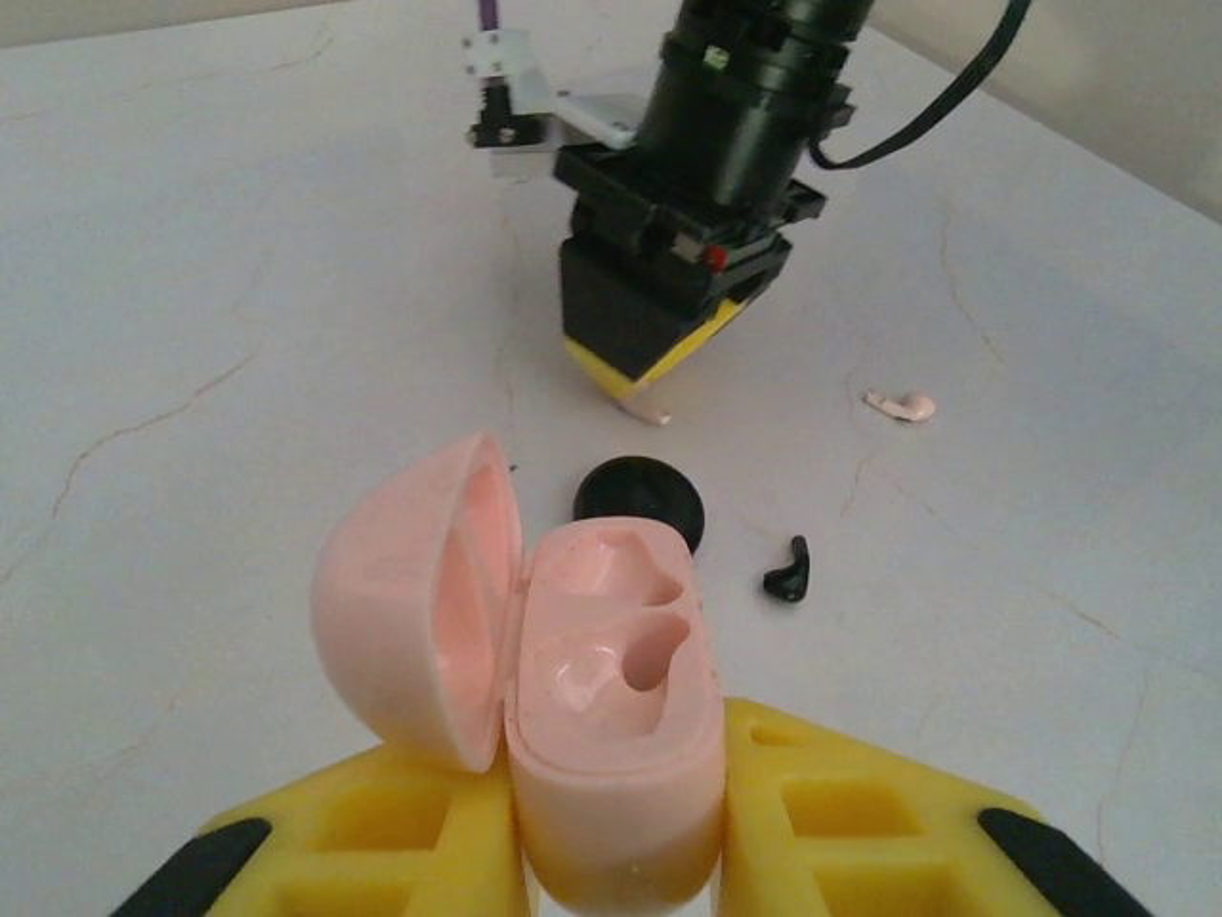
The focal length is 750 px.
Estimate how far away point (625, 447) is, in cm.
31.5
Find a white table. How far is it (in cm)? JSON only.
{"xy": [230, 287], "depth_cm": 33.0}
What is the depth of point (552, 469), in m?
0.301
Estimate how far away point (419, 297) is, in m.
0.348
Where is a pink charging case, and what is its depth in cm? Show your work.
Pixel: (611, 669)
Endpoints: (375, 493), (720, 812)
Span in the image = √((720 - 375)² + (812 - 493)²) = 470 px
Actual span ≈ 4.5 cm
Depth = focal length × actual span / span in the image = 750 × 4.5 / 470 = 7.2 cm
